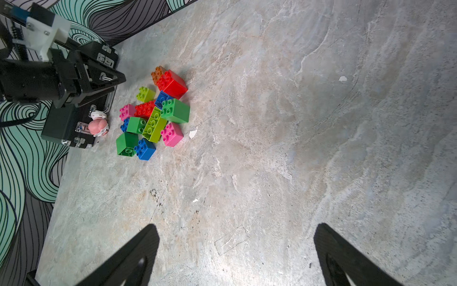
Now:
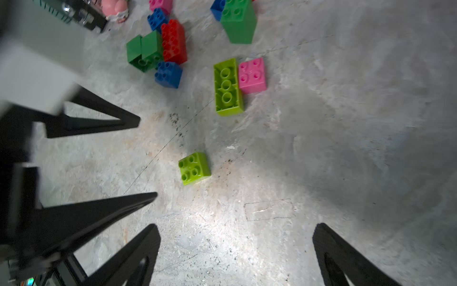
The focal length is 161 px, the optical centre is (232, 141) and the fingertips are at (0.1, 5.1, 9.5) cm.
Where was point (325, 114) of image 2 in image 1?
[245, 153]
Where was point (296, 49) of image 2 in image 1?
[217, 115]
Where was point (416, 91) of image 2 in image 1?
[289, 119]
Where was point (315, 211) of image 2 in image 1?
[259, 227]
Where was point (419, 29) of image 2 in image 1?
[278, 80]
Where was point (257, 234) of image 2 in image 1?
[229, 263]
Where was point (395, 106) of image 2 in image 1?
[282, 132]
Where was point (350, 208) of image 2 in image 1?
[279, 216]
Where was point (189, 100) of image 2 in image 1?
[161, 175]
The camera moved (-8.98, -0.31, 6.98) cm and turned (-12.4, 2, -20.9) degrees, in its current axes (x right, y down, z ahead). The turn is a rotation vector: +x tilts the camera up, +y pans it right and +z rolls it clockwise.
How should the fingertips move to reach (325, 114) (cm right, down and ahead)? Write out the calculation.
Match in image 1: (245, 153)
Lens distortion: small
With the camera's turn undone = (245, 153) rotated by (12.4, -2, 20.9) degrees = (241, 122)
Parallax in x = 241 - 325 = -84 px
Pixels from centre = 241 - 232 = 9 px
Depth = (focal length * move right - pixels from centre * move ahead) / parallax = (161 * (-8.98) - 9 * 6.98) / (-84) = (-1445.78 - 62.82) / (-84) = -1508.6 / (-84) = 18.0 cm
Right of the camera: about 10.3 cm
Down from the camera: about -2.8 cm
Offset = (right, down, depth) - fingertips = (10.3, -2.8, 18.0) - (0.1, 5.1, 9.5) = (10.2, -7.9, 8.5) cm
Between the fingers? no
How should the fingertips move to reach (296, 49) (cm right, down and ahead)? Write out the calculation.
Match in image 1: (217, 115)
Lens distortion: small
With the camera's turn undone = (217, 115) rotated by (12.4, -2, 20.9) degrees = (228, 73)
Parallax in x = 228 - 296 = -68 px
Pixels from centre = 228 - 232 = -4 px
Depth = (focal length * move right - pixels from centre * move ahead) / parallax = (161 * (-8.98) - (-4) * 6.98) / (-68) = (-1445.78 - (-27.92)) / (-68) = -1417.86 / (-68) = 20.9 cm
Right of the camera: about 8.3 cm
Down from the camera: about -11.2 cm
Offset = (right, down, depth) - fingertips = (8.3, -11.2, 20.9) - (0.1, 5.1, 9.5) = (8.2, -16.3, 11.4) cm
Between the fingers? no
